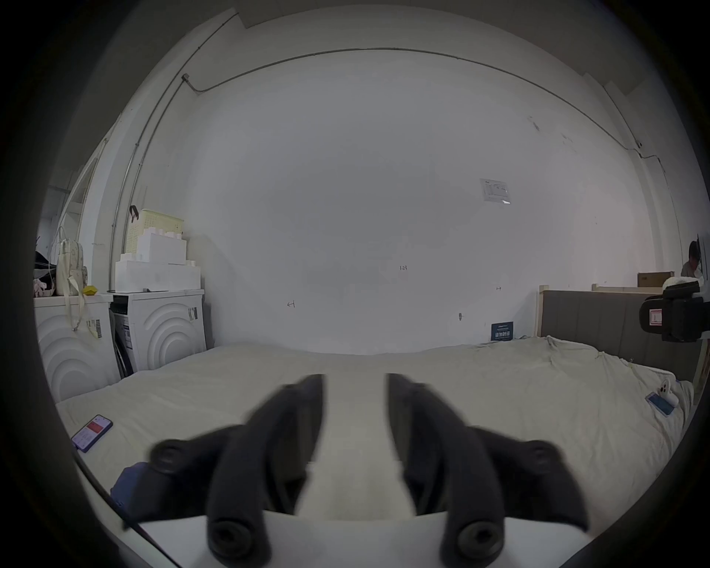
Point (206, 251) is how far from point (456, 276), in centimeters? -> 163.8
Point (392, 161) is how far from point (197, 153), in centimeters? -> 165.0
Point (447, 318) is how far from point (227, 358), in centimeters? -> 118.1
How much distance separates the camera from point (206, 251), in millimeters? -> 1223
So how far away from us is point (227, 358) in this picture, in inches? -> 33.9
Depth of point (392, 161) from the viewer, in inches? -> 44.1
